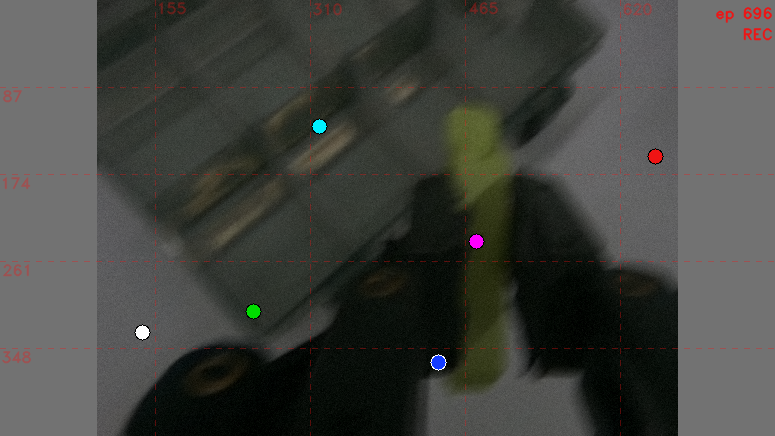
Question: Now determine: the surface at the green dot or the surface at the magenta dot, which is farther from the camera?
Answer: The surface at the green dot.

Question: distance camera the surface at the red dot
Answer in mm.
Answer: 230 mm.

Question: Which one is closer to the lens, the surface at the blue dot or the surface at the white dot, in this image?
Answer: The surface at the blue dot.

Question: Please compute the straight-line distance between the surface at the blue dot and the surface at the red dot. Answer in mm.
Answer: 209 mm.

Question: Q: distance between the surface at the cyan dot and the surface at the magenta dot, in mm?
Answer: 151 mm.

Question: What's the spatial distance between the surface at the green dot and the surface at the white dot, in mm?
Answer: 46 mm.

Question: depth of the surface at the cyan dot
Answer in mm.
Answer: 229 mm.

